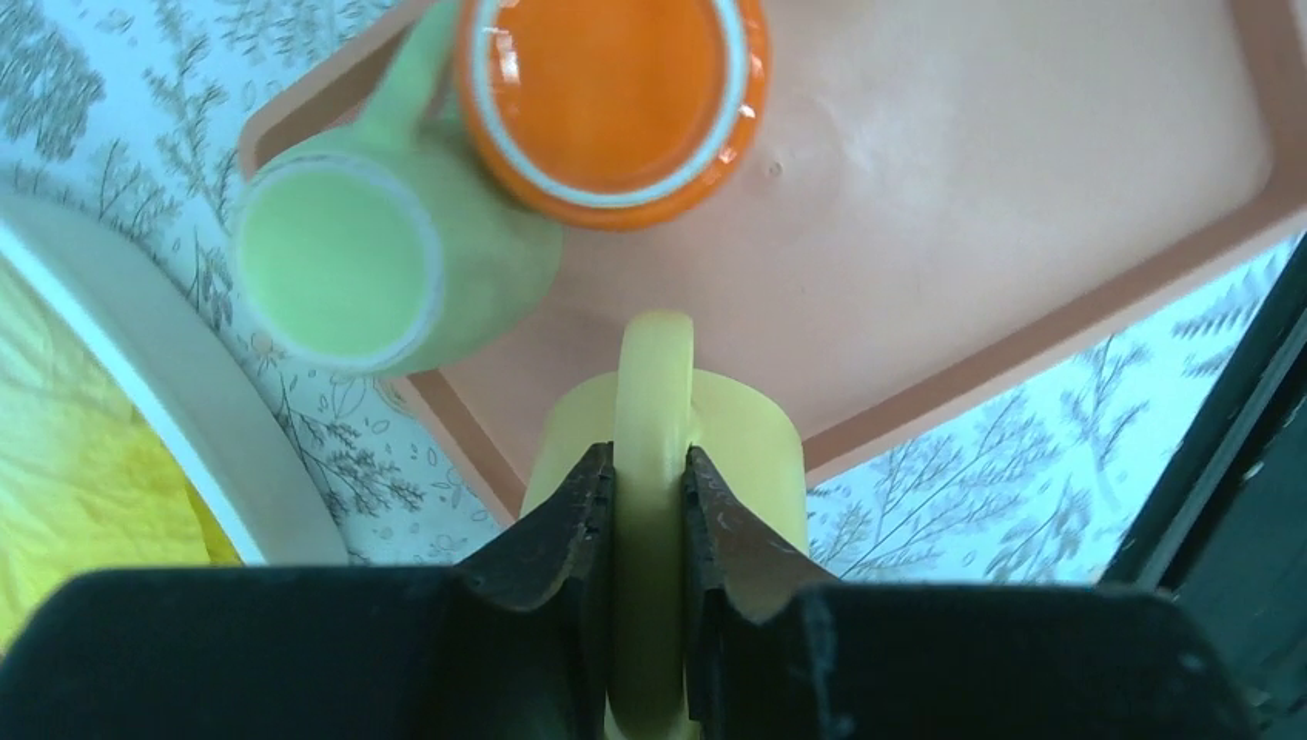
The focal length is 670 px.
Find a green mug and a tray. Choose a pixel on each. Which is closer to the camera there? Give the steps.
Green mug: pixel (392, 261), depth ≈ 16.8 cm
Tray: pixel (1027, 161), depth ≈ 24.6 cm
Depths: 16.8 < 24.6
Closer: green mug
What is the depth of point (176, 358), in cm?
25.1
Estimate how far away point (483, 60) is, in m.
0.17
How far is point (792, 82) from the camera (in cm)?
24.4
